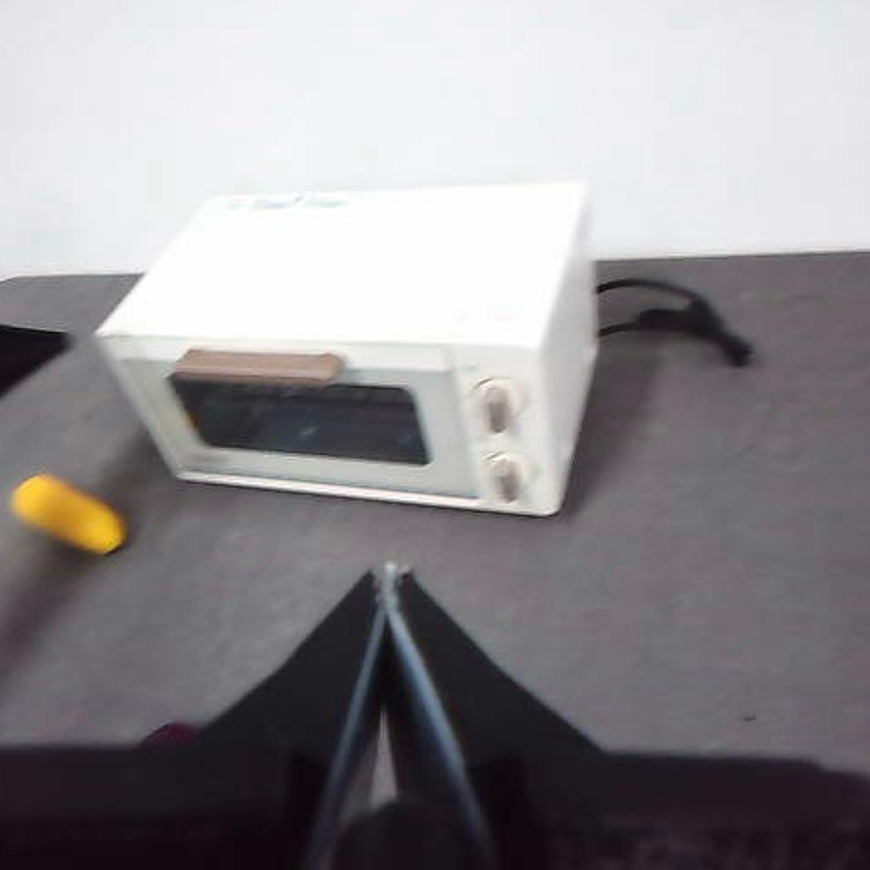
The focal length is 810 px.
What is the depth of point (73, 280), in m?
1.155
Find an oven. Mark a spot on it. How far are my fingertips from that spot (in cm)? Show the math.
Where the fingertips would meet: pixel (392, 590), depth ≈ 13.4 cm
Oven: pixel (379, 272), depth ≈ 62.9 cm
Forward = object depth - fingertip depth = 62.9 - 13.4 = 49.5 cm
Right of the fingertips ≈ -1.0 cm
Down from the fingertips ≈ -14.9 cm
Total distance = sqrt(forward^2 + right^2 + down^2) = sqrt(49.5^2 + (-1.0)^2 + (-14.9)^2) = 51.7 cm
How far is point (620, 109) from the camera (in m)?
0.809
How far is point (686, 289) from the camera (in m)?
0.834
